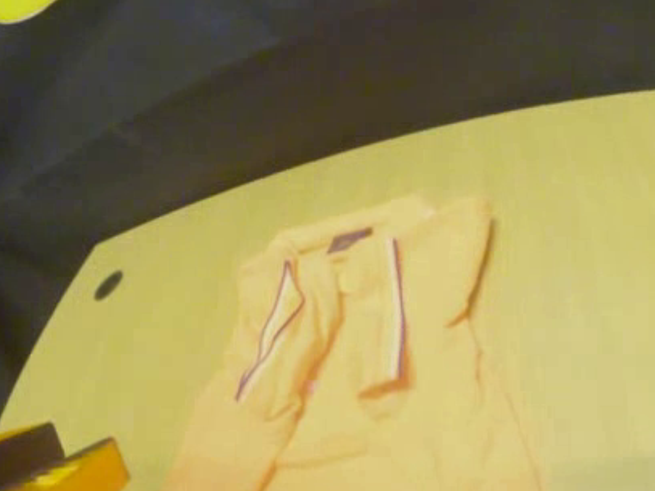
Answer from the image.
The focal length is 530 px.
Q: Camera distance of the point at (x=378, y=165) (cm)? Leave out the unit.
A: 62.0
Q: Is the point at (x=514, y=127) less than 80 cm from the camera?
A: Yes.
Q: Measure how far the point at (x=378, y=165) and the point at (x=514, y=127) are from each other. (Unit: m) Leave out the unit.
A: 0.166
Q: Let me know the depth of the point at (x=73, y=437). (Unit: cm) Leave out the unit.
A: 46.0
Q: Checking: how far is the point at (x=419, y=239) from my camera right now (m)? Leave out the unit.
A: 0.441
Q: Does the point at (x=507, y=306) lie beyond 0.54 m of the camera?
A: No.
